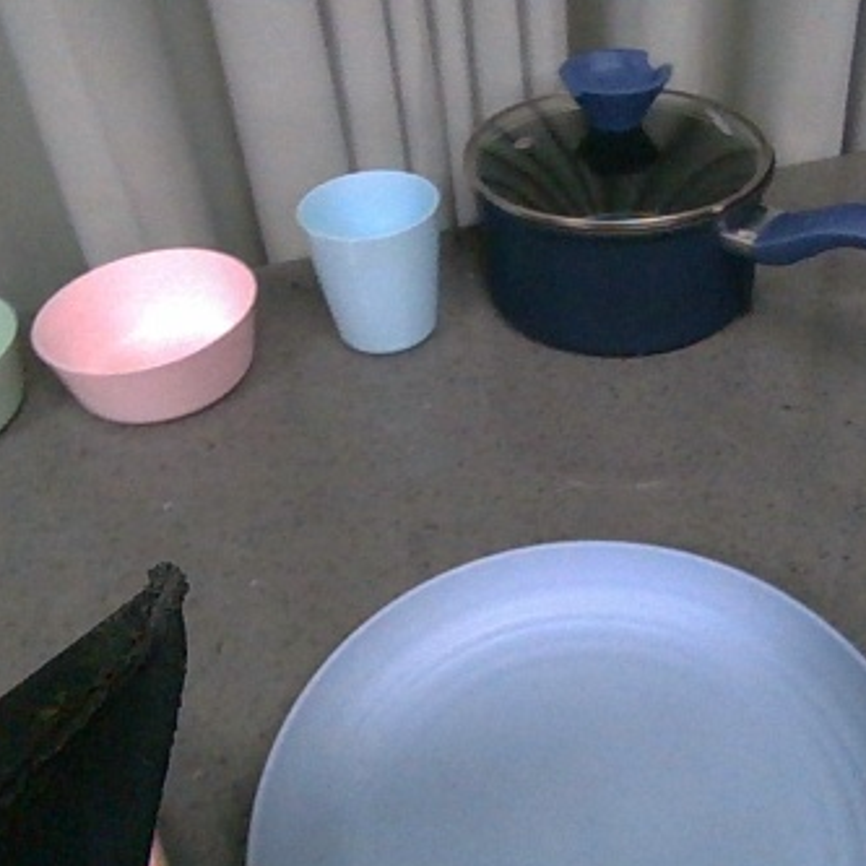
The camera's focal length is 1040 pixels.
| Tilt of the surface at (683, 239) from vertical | 3 degrees |
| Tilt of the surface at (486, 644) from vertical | 68 degrees |
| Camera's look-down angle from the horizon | 40 degrees |
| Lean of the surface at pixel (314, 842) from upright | 56 degrees |
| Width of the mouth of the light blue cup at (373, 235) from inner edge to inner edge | 7 cm |
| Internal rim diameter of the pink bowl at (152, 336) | 11 cm |
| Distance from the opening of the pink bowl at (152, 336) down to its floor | 4 cm |
